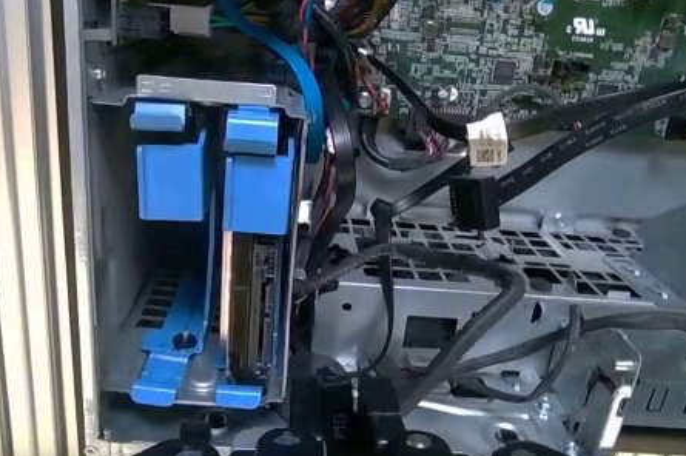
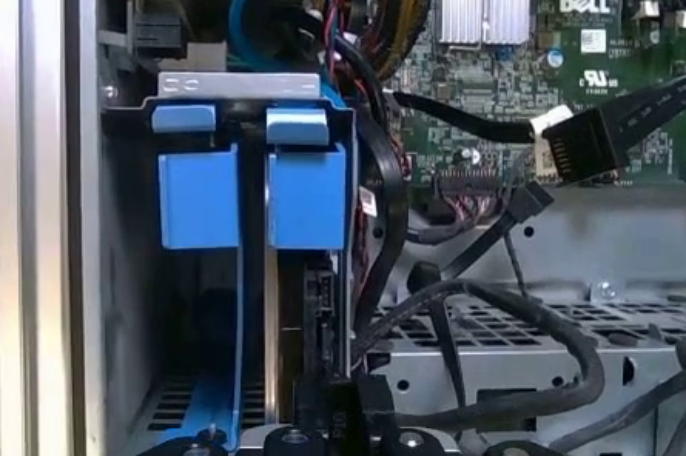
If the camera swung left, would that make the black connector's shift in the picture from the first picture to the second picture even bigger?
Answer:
yes
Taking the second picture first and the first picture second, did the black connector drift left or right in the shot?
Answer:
left
